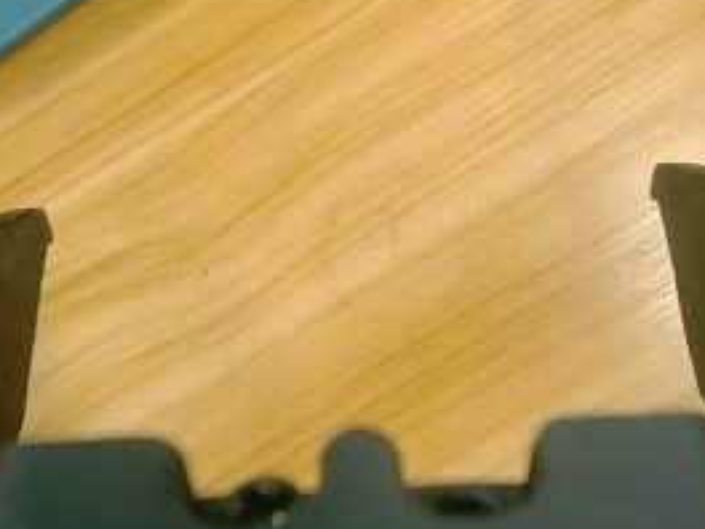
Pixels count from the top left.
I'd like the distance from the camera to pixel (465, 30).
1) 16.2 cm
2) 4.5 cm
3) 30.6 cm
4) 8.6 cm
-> 3
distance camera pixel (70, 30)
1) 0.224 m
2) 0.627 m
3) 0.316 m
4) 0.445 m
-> 3
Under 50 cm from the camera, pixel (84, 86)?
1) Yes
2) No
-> 1
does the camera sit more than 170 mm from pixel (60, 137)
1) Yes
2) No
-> 1
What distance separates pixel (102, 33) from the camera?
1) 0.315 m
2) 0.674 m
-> 1
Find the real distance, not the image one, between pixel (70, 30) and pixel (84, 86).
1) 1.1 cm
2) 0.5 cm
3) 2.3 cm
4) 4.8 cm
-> 3
